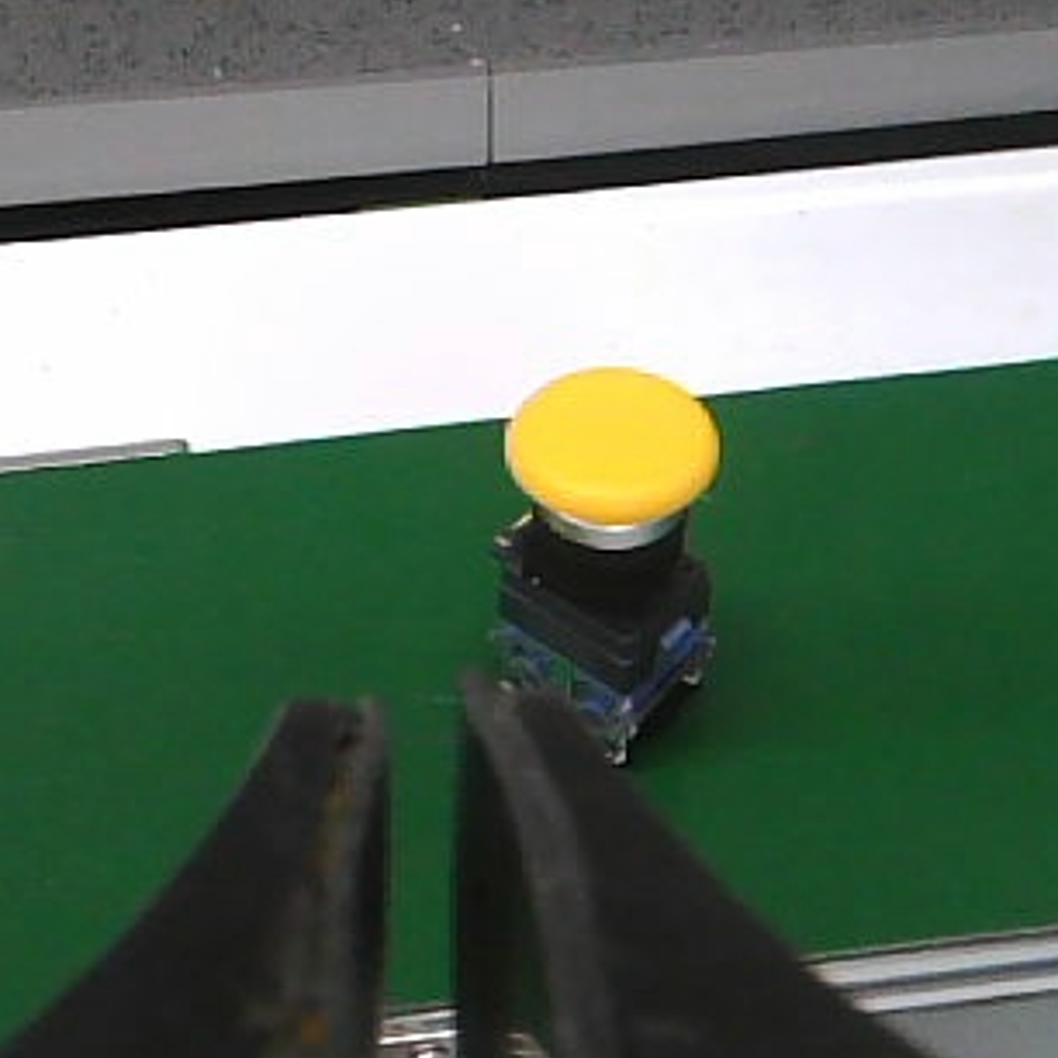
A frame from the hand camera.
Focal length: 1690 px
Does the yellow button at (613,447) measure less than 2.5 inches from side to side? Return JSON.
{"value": true}
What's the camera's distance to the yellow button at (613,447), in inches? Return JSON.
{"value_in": 12}
